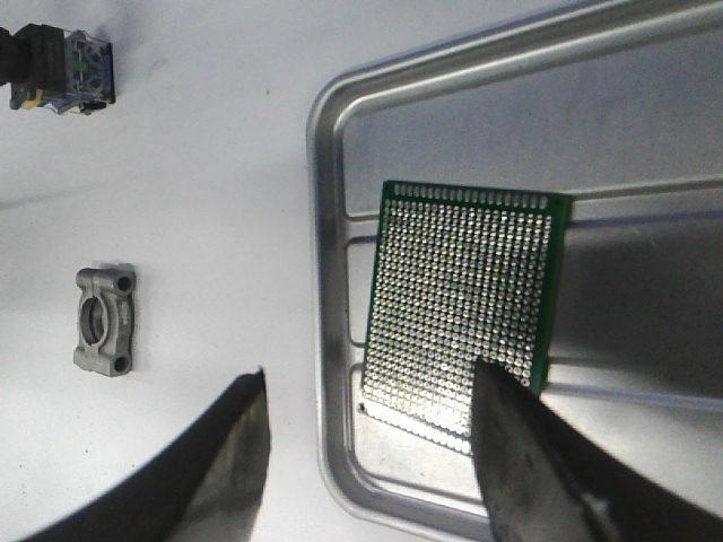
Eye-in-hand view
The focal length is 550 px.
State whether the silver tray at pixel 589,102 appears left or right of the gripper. right
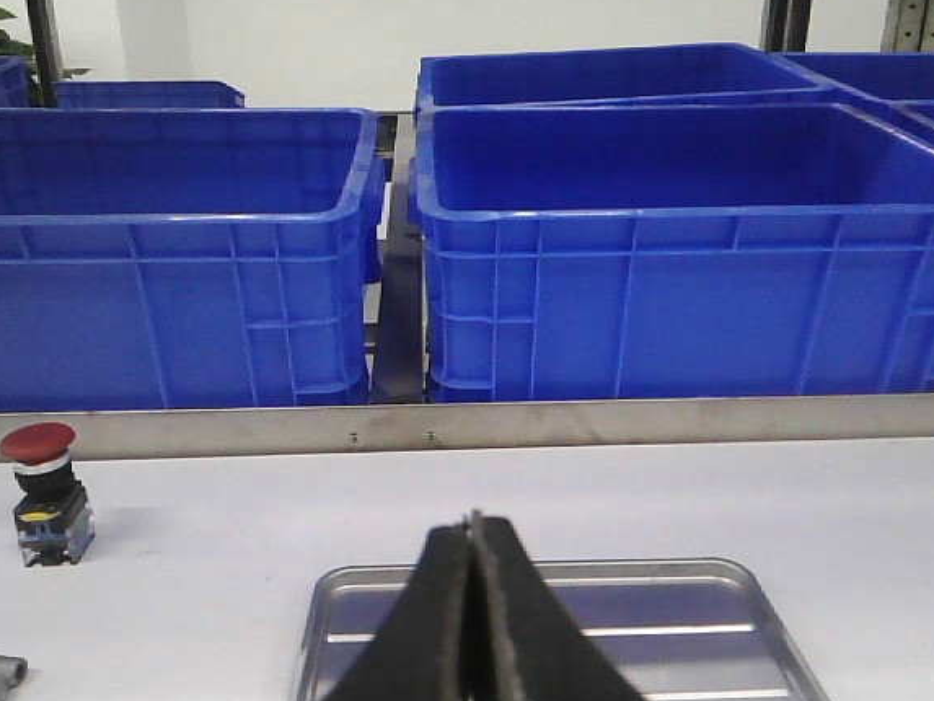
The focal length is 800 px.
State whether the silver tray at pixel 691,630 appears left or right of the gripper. right
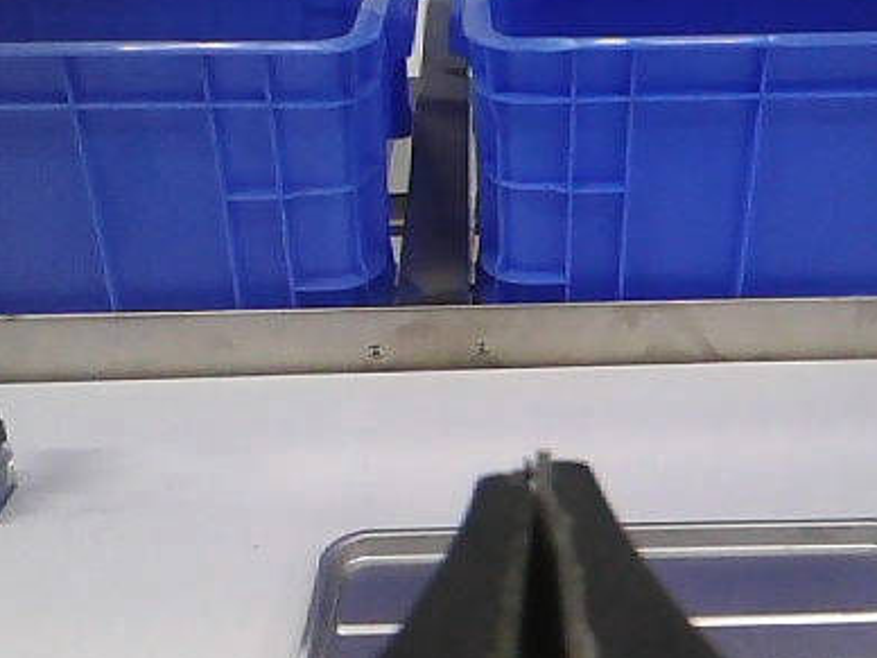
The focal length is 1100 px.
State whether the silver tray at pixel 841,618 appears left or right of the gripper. right
